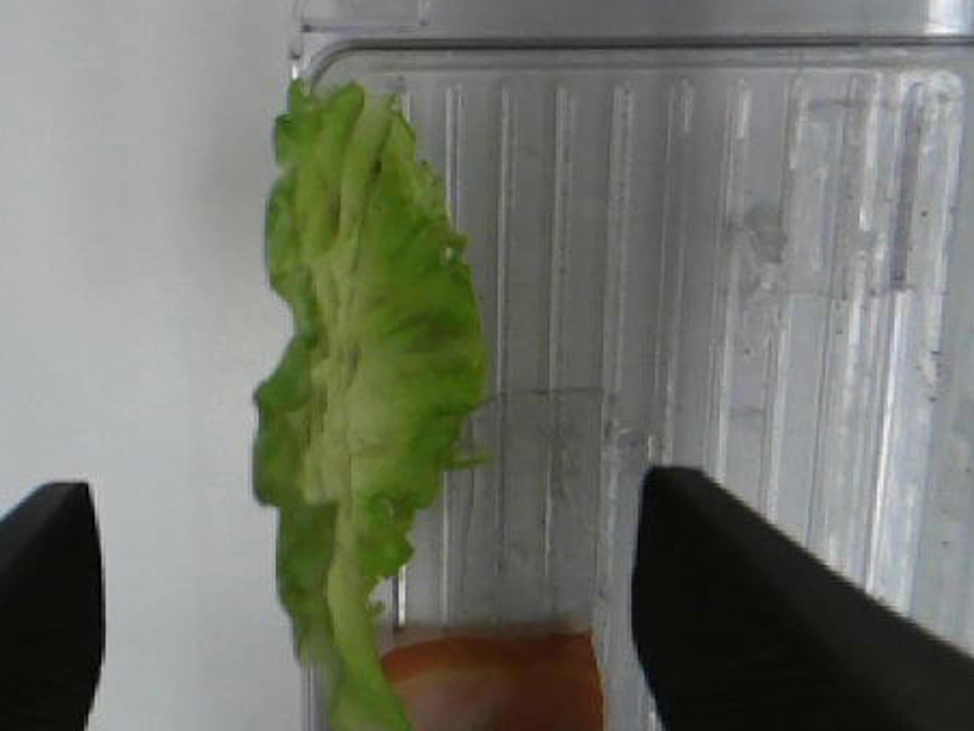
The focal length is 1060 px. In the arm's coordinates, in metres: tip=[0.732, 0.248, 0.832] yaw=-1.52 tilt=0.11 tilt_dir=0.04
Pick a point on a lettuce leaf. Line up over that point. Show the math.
Lettuce leaf: pixel (376, 382)
Where the gripper would land: (352, 348)
Gap right in the picture ~ 0.004 m
Gap up in the picture ~ -0.011 m
Picture right, in the arm's axes = (cos(yaw), sin(yaw)) = (cos(-1.52), sin(-1.52)) = (0.051, -0.999)
Picture up, in the arm's axes = (-sin(yaw), cos(yaw)) = (0.999, 0.051)
Move = gap right * picture right + gap up * picture up = 0.004 * (0.051, -0.999) + (-0.011) * (0.999, 0.051) = (-0.011, -0.005) m
Target = tip + move = (0.732, 0.248) + (-0.011, -0.005) = (0.721, 0.243) m
Distance to move = sqrt((-0.011)**2 + (-0.005)**2) = 0.012 m
Lined up already (within 0.02 m)? 0.012 < 0.02, so yes
